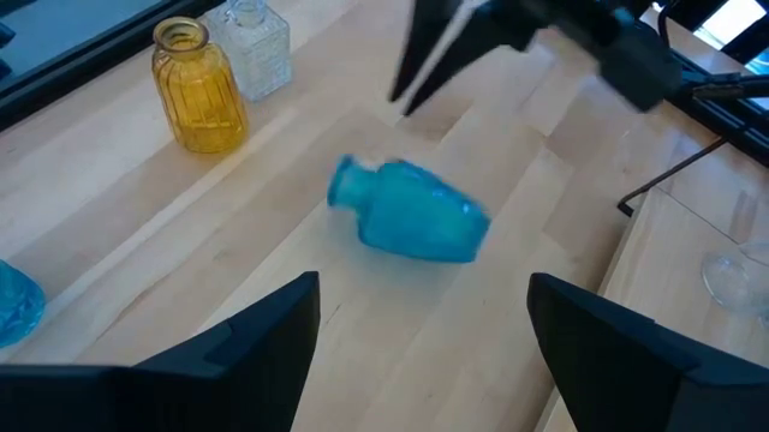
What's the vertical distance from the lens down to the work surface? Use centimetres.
Roughly 33.2 centimeters.
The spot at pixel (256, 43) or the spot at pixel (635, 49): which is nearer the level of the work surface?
The spot at pixel (256, 43).
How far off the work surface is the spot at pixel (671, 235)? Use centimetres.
Roughly 4.6 centimeters.
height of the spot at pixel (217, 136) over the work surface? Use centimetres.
Roughly 2.5 centimeters.
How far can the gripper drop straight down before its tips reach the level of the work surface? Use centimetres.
Roughly 22.8 centimeters.
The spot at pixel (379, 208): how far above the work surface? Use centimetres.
Roughly 7.6 centimeters.
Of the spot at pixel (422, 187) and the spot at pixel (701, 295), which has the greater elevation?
The spot at pixel (422, 187).
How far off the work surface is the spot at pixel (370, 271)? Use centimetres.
Roughly 0.0 centimeters.
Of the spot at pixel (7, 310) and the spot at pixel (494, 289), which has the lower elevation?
The spot at pixel (494, 289).
